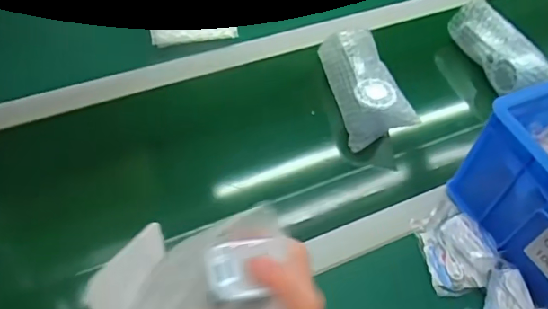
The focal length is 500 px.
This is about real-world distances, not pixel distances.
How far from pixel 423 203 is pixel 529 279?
0.473ft

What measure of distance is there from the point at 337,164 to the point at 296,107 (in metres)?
0.114

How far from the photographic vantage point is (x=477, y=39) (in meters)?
0.777

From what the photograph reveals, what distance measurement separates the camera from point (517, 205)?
557 millimetres

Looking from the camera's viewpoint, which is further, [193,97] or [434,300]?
[193,97]

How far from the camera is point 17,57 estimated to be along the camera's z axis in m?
0.716

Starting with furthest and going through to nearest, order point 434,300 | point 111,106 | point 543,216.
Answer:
point 111,106
point 434,300
point 543,216

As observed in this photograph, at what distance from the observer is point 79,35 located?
29.26 inches

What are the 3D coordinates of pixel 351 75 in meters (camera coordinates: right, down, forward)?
(0.106, -0.107, 0.688)

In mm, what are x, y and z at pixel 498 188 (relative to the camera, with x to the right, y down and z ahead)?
(253, 38, 570)

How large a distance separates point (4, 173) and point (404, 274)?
0.531 meters

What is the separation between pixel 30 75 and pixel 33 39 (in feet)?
0.173

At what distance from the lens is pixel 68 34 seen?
0.738 m

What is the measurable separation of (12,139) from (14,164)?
3.4 centimetres

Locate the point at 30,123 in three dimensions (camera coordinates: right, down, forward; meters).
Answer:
(-0.330, -0.042, 0.682)

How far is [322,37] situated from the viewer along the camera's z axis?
0.757 m

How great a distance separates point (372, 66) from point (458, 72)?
220 mm

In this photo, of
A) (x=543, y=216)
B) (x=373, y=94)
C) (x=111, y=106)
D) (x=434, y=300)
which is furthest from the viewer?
(x=111, y=106)

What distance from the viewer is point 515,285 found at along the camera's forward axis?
56.0cm

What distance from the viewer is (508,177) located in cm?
55.1

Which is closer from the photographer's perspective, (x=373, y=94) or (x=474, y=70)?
(x=373, y=94)

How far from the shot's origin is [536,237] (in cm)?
54.1
